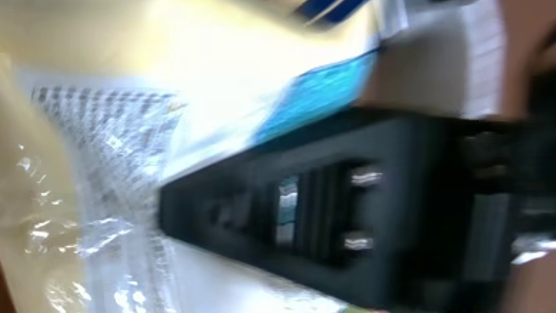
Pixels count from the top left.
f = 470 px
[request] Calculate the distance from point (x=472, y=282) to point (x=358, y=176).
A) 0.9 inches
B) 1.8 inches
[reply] B
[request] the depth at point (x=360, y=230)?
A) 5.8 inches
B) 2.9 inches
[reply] A
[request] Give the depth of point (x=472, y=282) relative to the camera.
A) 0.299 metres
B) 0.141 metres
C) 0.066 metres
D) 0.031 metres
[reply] B
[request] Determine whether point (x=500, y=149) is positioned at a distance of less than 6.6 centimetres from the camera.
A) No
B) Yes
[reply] A
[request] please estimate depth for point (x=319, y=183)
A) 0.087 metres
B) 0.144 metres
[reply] B
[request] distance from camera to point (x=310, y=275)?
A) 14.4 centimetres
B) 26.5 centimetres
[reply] A
